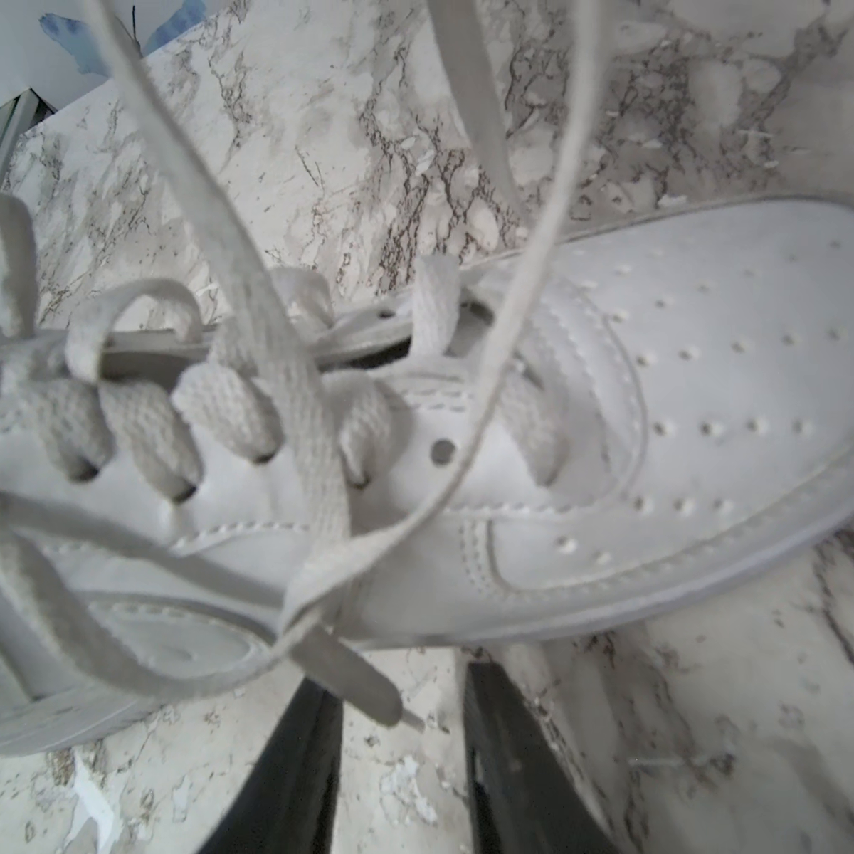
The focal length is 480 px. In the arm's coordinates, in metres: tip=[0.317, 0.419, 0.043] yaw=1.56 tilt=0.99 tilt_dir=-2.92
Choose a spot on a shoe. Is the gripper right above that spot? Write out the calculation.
Shoe: pixel (85, 520)
Going straight down, the gripper lands at: (436, 697)
Offset right in the picture ≈ -0.025 m
Offset up in the picture ≈ 0.020 m
Picture right, in the arm's axes = (cos(yaw), sin(yaw)) = (cos(1.56), sin(1.56)) = (0.011, 1.000)
Picture up, in the arm's axes = (-sin(yaw), cos(yaw)) = (-1.000, 0.011)
Move = offset right * picture right + offset up * picture up = -0.025 * (0.011, 1.000) + 0.020 * (-1.000, 0.011) = (-0.020, -0.025) m
Target = tip + move = (0.317, 0.419) + (-0.020, -0.025) = (0.297, 0.394) m
Length of the move = sqrt((-0.020)^2 + (-0.025)^2) = 0.032 m
Lined up (within 0.02 m)? 0.032 >= 0.02, so no
